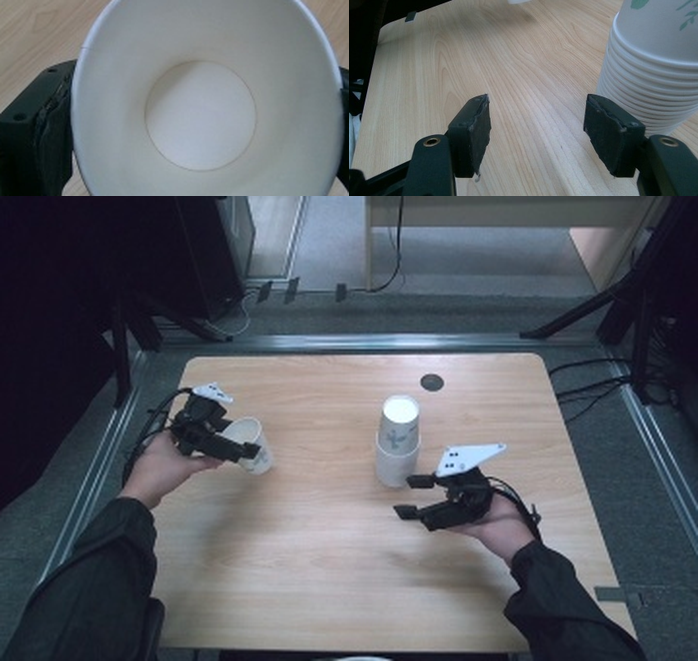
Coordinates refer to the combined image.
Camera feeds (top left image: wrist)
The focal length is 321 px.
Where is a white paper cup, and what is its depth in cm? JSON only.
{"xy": [206, 105], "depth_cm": 12.3}
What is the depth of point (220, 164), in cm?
11.9
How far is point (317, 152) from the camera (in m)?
0.087
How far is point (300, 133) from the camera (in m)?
0.093
